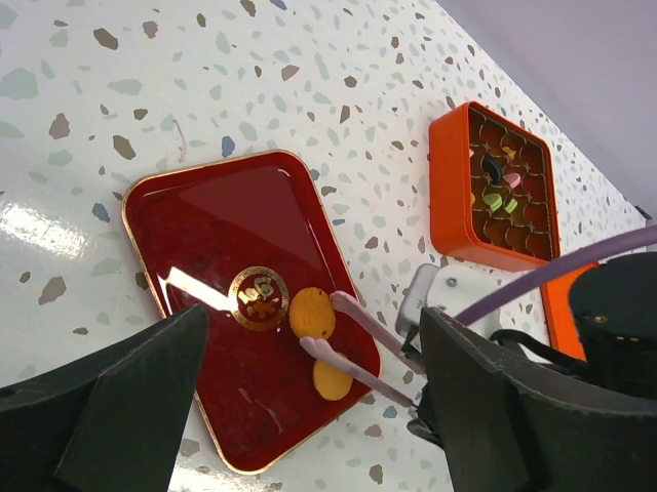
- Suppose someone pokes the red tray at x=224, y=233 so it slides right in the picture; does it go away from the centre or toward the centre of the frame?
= toward the centre
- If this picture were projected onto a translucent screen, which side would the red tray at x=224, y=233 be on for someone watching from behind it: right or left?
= right
